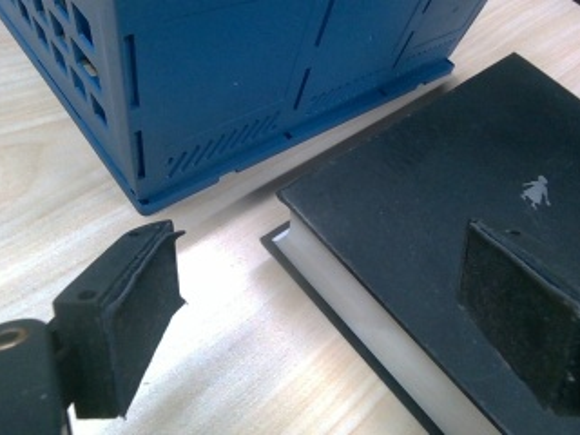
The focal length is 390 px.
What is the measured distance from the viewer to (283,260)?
0.173 meters

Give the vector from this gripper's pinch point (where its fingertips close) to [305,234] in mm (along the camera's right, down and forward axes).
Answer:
(-1, -1, 33)

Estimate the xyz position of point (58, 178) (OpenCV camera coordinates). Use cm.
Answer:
(-10.0, -1.7, 16.7)

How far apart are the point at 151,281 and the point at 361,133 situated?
0.180 m

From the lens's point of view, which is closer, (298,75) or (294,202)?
(294,202)

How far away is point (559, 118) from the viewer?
223 millimetres

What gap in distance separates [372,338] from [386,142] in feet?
0.275

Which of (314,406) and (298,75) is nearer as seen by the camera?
(314,406)

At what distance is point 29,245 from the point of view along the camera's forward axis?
149 mm

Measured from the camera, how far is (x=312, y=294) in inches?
6.56

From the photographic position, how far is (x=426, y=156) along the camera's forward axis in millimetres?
177

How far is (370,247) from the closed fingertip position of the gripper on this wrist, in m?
0.036

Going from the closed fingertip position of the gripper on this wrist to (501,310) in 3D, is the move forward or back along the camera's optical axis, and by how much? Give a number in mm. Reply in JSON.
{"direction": "back", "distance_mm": 33}

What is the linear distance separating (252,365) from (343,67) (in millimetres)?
146

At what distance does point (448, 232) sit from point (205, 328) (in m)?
0.101

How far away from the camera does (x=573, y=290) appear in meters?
0.064

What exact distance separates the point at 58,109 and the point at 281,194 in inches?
4.85

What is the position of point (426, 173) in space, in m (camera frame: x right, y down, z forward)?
(0.059, -0.019, 0.171)

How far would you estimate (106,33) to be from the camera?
108 mm

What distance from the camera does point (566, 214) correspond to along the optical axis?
18.0 cm

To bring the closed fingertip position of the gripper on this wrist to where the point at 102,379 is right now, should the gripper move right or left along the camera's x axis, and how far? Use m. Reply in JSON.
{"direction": "left", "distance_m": 0.039}

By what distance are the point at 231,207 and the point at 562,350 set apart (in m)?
0.141

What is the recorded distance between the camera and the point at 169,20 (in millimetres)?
108

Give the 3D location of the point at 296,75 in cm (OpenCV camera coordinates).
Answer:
(0.3, -6.2, 17.3)

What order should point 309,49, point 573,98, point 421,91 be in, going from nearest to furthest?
point 309,49
point 573,98
point 421,91

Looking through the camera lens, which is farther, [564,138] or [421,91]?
[421,91]

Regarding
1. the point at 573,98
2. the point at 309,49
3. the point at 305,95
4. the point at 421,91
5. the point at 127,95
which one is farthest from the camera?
the point at 421,91
